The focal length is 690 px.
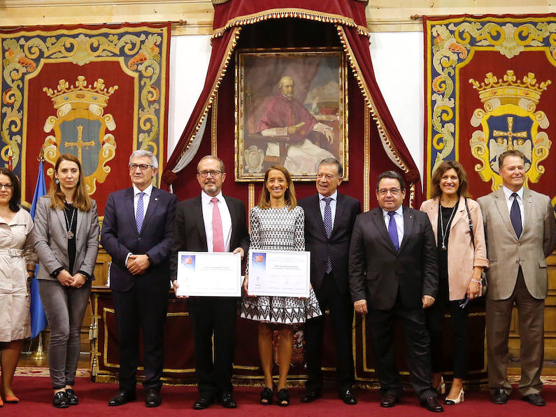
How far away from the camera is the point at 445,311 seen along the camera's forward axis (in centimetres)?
491

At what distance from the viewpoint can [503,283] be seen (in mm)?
4578

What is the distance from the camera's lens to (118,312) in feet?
14.2

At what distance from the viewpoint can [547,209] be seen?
4.70 metres

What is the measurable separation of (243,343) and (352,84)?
3.18 m

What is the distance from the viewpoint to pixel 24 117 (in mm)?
7143

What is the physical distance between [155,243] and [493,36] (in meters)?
4.45

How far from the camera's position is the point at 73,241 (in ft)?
14.3

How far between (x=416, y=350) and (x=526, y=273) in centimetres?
90

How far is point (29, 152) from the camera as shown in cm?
709

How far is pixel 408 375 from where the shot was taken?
488 cm

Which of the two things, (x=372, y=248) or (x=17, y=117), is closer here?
(x=372, y=248)

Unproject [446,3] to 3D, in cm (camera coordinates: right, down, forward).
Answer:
(173, -210, 714)

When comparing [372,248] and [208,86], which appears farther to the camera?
[208,86]

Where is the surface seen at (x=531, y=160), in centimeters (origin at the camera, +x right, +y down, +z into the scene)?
(251, -47, 692)

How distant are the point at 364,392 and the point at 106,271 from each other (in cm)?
315

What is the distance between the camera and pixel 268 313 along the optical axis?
428 centimetres

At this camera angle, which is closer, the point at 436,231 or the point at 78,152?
the point at 436,231

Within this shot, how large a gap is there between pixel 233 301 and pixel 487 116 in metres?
3.89

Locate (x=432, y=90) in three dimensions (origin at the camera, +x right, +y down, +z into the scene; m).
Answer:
(1.56, -1.19, 7.02)

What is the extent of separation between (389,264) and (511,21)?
3858 mm
